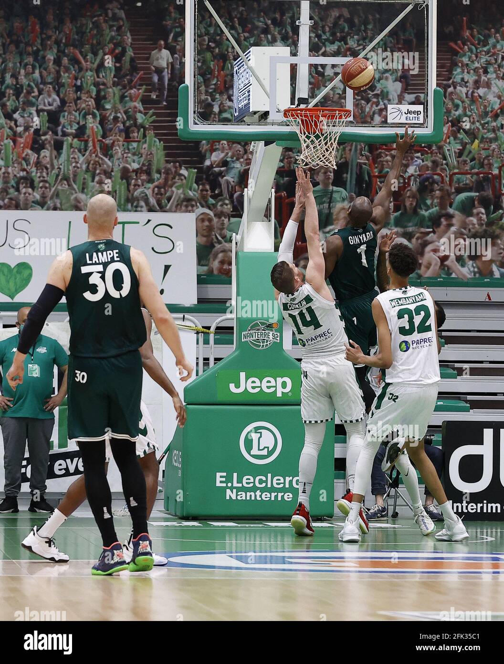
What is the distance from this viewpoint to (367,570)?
5.91 metres

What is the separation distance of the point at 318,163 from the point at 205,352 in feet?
22.0

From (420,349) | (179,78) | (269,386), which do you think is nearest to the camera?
(420,349)

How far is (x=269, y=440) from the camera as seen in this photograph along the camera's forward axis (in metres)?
9.41

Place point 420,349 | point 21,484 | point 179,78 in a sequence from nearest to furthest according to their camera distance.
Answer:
point 420,349
point 21,484
point 179,78

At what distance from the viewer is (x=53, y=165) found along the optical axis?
17766 mm

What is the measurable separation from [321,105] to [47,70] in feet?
31.9

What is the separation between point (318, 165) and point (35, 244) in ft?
24.2

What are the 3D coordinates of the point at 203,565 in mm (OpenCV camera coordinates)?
(-299, 1428, 6043)

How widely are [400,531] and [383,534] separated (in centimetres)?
30

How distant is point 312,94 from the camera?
9.45 meters

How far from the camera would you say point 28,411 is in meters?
10.4

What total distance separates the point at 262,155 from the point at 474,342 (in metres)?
7.59

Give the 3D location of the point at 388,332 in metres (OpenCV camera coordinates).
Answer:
(1.01, 0.01, 7.32)

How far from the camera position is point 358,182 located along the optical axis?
17.7m

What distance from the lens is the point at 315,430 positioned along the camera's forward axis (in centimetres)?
816

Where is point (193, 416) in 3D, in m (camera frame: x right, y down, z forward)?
(-0.56, 0.80, 9.39)

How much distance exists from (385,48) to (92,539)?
5.63 meters

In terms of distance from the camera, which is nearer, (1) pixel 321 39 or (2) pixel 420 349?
(2) pixel 420 349

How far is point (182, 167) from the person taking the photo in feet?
58.6

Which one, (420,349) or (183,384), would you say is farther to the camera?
(183,384)

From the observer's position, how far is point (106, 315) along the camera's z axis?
566 cm

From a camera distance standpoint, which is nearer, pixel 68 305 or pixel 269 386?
pixel 68 305
